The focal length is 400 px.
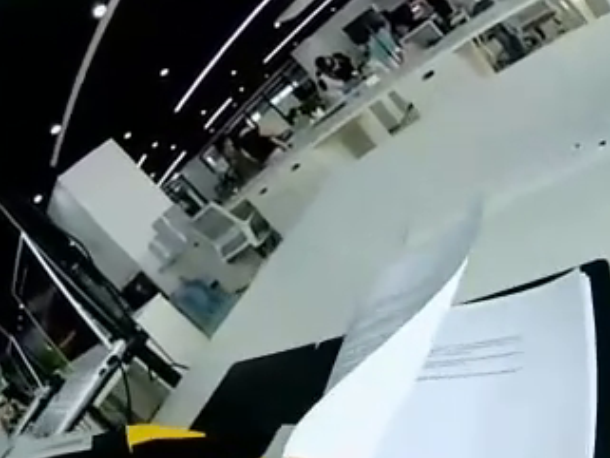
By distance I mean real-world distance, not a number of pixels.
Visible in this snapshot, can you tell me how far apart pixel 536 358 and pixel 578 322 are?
3.6 cm

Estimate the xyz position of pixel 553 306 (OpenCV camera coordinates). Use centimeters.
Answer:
(16.3, 4.4, 22.2)

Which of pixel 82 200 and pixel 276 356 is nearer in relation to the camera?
pixel 276 356

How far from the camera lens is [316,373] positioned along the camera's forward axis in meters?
0.37

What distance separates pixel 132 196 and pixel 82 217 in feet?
2.14

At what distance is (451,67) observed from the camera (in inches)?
80.04

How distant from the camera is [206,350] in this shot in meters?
0.70

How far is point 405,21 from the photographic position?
4.36 metres

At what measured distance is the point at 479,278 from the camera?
317mm

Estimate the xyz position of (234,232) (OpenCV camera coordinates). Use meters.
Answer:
(-0.599, 0.028, 3.408)

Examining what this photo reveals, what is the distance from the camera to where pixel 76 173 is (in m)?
4.24

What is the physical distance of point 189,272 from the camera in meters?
4.10

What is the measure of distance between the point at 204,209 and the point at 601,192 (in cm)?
336.2

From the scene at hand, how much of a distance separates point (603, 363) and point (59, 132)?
4.47 metres

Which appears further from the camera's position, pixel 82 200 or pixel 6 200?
pixel 82 200

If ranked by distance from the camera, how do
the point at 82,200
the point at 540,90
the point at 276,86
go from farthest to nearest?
the point at 276,86 > the point at 82,200 > the point at 540,90

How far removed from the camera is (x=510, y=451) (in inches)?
6.37

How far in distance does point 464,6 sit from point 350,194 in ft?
13.12

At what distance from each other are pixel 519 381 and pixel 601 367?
2.03 inches

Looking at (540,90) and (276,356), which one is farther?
(540,90)

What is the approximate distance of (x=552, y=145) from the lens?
39.6 cm

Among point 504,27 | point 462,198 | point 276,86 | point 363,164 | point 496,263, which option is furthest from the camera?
point 276,86

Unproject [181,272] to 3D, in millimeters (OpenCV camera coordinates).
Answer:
(-1335, 457, 4186)
